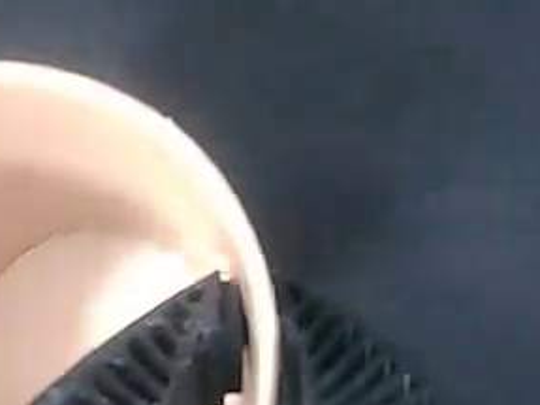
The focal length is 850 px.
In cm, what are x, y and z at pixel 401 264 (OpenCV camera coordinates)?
(3.0, 1.4, 19.3)

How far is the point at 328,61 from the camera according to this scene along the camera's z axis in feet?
0.587

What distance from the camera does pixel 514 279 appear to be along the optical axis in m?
0.195

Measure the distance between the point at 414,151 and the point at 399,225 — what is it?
17mm

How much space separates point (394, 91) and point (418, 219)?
1.18 inches

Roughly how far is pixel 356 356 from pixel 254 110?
0.268ft

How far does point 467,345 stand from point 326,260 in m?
0.041

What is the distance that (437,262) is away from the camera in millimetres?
193

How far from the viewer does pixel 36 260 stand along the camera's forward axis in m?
0.181

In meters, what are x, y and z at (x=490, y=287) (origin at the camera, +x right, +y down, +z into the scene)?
(0.051, 0.020, 0.195)

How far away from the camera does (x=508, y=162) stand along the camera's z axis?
18.6 cm

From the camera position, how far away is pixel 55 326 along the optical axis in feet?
0.605

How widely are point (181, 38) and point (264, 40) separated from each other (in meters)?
0.017

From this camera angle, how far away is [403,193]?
18.8cm

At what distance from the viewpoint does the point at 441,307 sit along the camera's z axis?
0.646 feet

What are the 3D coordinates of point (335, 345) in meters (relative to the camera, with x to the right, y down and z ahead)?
(0.009, 0.020, 0.115)

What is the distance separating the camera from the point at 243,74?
0.180 metres

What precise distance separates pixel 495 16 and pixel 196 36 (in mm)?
63
